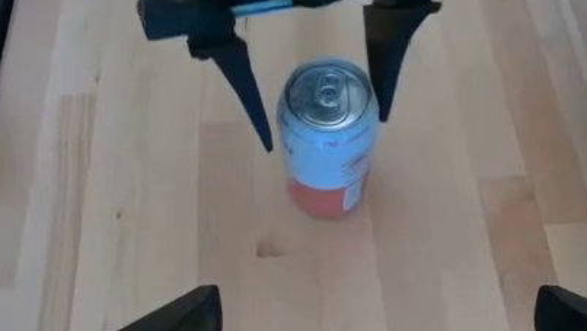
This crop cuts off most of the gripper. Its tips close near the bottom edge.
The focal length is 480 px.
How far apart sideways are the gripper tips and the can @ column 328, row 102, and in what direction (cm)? left by 1.8 cm
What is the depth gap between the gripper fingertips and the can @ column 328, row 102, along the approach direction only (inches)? ~7.9 in
